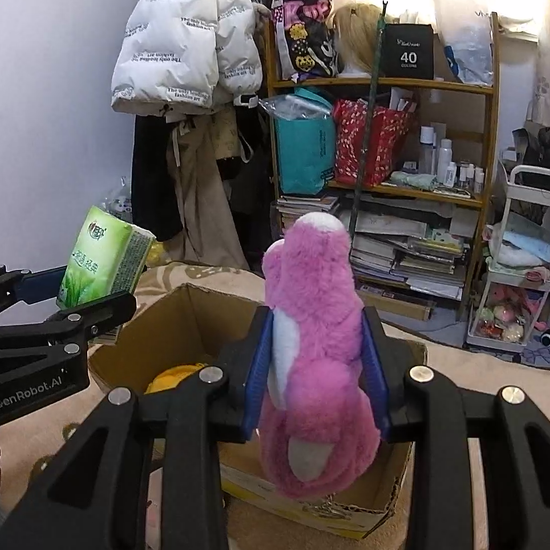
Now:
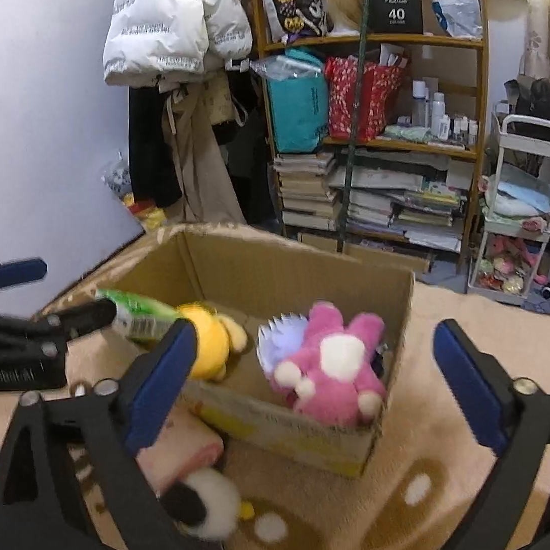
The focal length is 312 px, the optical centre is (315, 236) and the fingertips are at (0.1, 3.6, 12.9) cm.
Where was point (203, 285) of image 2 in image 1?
[205, 338]
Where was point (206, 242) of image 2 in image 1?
[210, 298]
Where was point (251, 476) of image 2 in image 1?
[252, 536]
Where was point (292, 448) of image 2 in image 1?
[296, 514]
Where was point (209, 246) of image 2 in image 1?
[214, 302]
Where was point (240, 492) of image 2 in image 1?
out of view
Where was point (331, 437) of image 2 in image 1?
[342, 513]
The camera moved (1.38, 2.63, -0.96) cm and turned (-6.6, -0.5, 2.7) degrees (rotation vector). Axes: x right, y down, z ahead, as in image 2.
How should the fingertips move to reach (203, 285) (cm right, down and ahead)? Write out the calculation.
In image 1: (205, 338)
Lens distortion: too large to triangulate
Depth ≈ 34.8 cm
Right of the camera ≈ -13.3 cm
Down from the camera ≈ 5.9 cm
From the fingertips = (right, down, depth) - fingertips = (-13.3, 5.9, 34.8) - (0.1, 3.6, 12.9) = (-13.4, 2.3, 21.9) cm
Between the fingers? no
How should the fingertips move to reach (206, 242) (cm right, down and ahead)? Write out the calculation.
In image 1: (210, 298)
Lens distortion: too large to triangulate
Depth ≈ 30.7 cm
Right of the camera ≈ -11.2 cm
Down from the camera ≈ 0.7 cm
From the fingertips = (right, down, depth) - fingertips = (-11.2, 0.7, 30.7) - (0.1, 3.6, 12.9) = (-11.3, -2.9, 17.8) cm
Between the fingers? no
